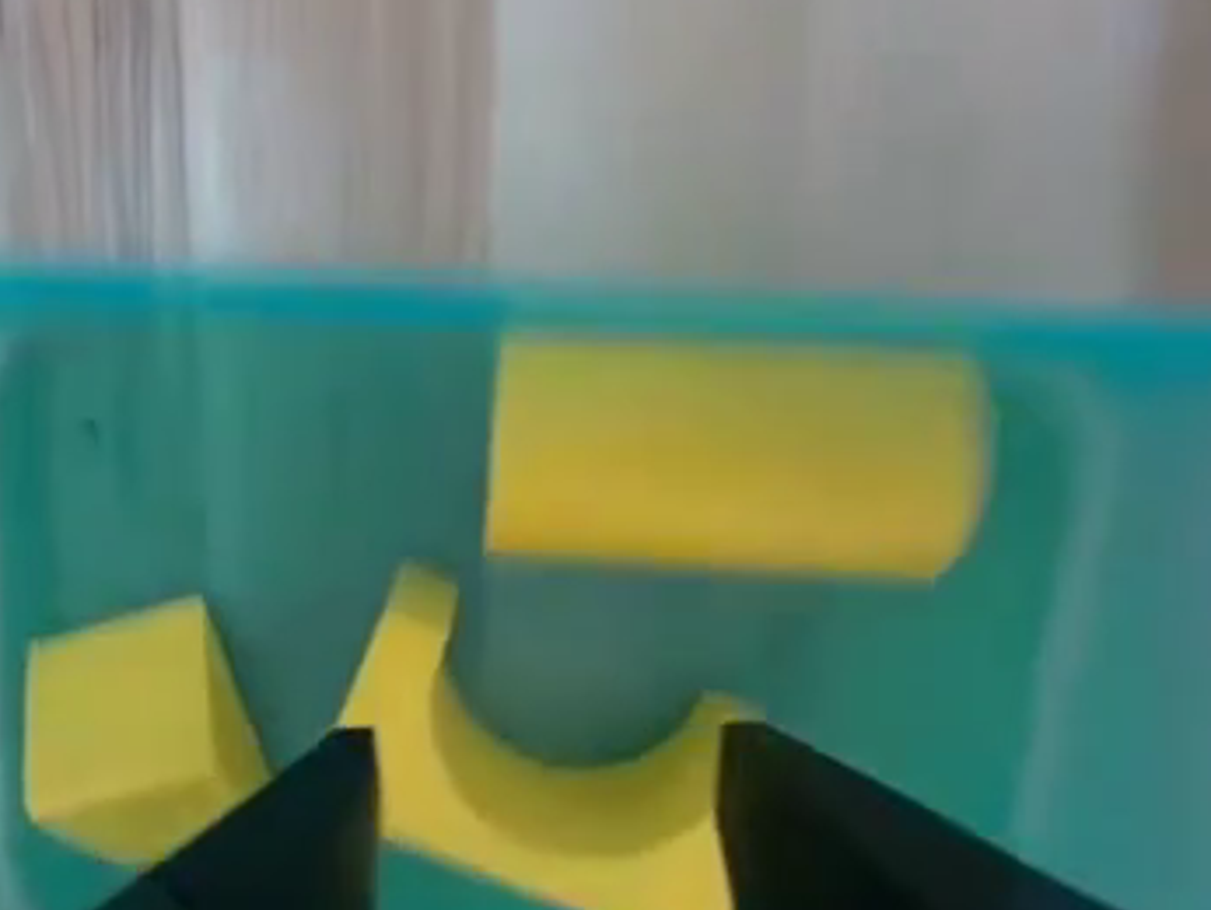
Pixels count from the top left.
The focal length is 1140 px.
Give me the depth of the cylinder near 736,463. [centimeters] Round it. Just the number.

14

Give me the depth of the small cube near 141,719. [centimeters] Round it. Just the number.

17

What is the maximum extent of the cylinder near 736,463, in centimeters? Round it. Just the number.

6

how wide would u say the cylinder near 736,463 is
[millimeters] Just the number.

32

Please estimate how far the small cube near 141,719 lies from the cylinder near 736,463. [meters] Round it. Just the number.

0.09

